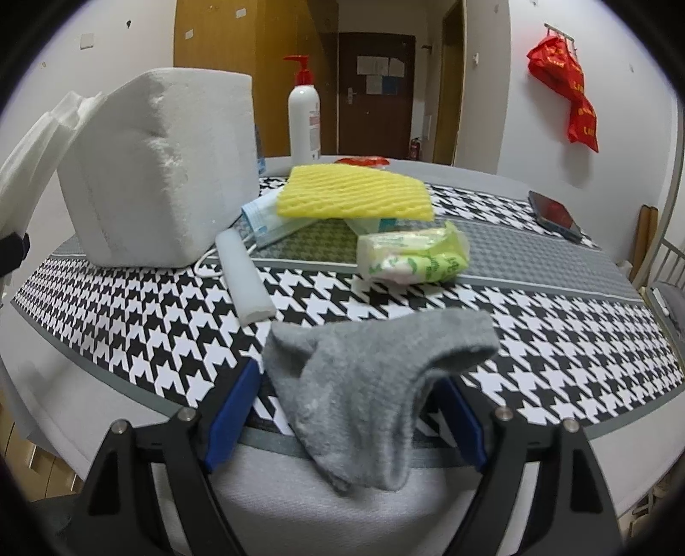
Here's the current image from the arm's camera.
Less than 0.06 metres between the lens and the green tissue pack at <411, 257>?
no
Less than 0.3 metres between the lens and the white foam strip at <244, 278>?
yes
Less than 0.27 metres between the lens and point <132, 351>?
yes
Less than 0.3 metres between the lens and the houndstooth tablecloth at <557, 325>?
yes
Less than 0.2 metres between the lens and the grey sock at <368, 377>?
yes
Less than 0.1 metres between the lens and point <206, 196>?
no
